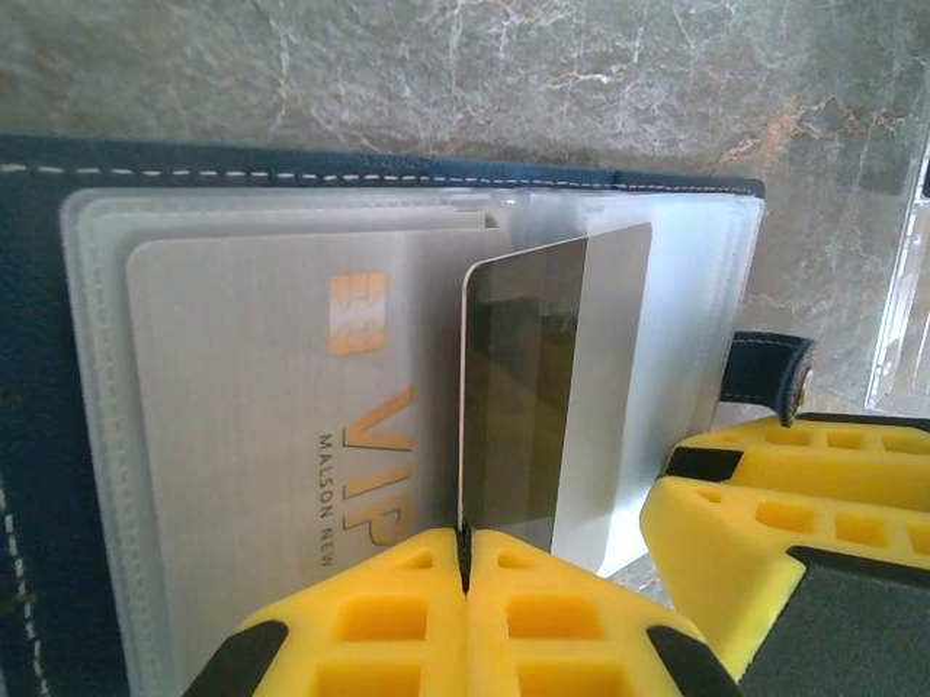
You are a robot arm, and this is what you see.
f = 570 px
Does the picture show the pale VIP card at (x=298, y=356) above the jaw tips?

Yes.

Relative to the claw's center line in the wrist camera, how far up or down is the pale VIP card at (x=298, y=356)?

Up 3.8 centimeters.

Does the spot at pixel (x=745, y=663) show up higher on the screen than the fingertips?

No.

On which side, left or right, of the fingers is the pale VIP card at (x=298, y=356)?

Left.

